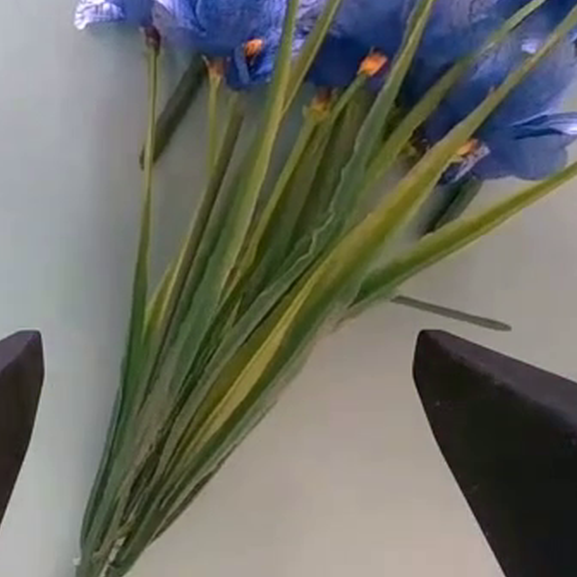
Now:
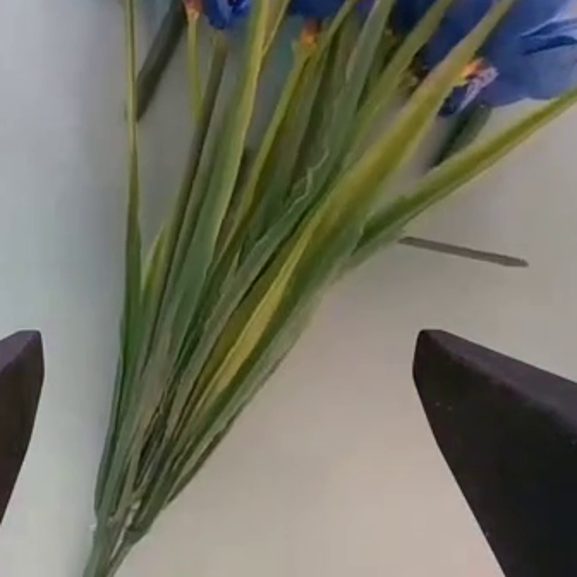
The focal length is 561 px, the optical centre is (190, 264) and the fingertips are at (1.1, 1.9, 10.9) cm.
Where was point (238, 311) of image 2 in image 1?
[237, 356]
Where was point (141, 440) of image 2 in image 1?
[132, 476]
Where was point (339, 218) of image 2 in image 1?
[338, 276]
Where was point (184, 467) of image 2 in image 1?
[172, 505]
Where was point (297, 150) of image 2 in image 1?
[300, 210]
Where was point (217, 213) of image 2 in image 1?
[225, 264]
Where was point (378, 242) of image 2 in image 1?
[374, 299]
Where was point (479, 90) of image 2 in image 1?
[472, 165]
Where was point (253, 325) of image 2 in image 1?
[249, 371]
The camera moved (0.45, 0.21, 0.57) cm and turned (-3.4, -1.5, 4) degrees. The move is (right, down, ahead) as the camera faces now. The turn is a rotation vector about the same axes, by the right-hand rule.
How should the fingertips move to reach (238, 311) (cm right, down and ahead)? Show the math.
Same point in image 1: (237, 356)
Lens distortion: small
With the camera's turn undone = (237, 356) rotated by (3.4, 1.5, -4) degrees = (257, 318)
Disparity in x = 257 − 238 = 19 px
Pixels from centre = 257 − 190 = 67 px
Depth = (focal length × move right − pixels from centre × move ahead) / disparity = (561 × 0.45 − 67 × 0.57) / 19 = (252.45 − 38.19) / 19 = 214.26 / 19 = 11.3 cm
Right of the camera = (x − centre x) × depth / focal length = (238 − 190) × 11.3 / 561 = 1.0 cm
Down from the camera = (y − centre y) × depth / focal length = (311 − 264) × 11.3 / 561 = 0.9 cm
Offset = (right, down, depth) − fingertips = (1.0, 0.9, 11.3) − (1.1, 1.9, 10.9) = (-0.1, -1.0, 0.4) cm
Would the fingertips close on that exact spot? maybe
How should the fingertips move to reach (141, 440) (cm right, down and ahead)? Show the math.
Same point in image 1: (132, 476)
Lens distortion: small
With the camera's turn undone = (132, 476) rotated by (3.4, 1.5, -4) degrees = (161, 441)
Disparity in x = 161 − 141 = 20 px
Pixels from centre = 161 − 190 = -29 px
Depth = (focal length × move right − pixels from centre × move ahead) / disparity = (561 × 0.45 − (-29) × 0.57) / 20 = (252.45 − (-16.53)) / 20 = 268.98 / 20 = 13.4 cm
Right of the camera = (x − centre x) × depth / focal length = (141 − 190) × 13.4 / 561 = -1.2 cm
Down from the camera = (y − centre y) × depth / focal length = (440 − 264) × 13.4 / 561 = 4.2 cm
Offset = (right, down, depth) − fingertips = (-1.2, 4.2, 13.4) − (1.1, 1.9, 10.9) = (-2.3, 2.3, 2.5) cm
Would the fingertips close on that exact spot? no
